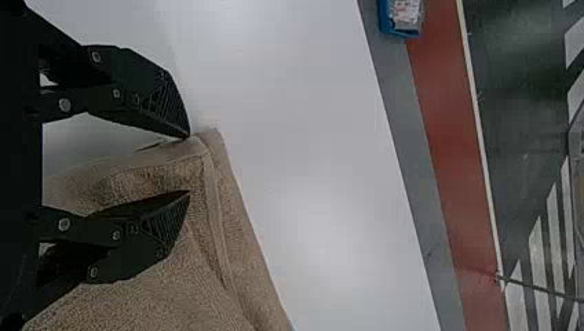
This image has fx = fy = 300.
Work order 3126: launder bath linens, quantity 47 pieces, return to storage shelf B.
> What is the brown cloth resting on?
A white surface
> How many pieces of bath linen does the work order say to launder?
The work order says to launder 47 pieces.
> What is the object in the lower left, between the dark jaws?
A tan towel
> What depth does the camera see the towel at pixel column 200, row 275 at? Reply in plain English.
Approximately 21.6 cm.
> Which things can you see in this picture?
Black gripper jaws, tan towel, white surface, blue object, red strip, cable
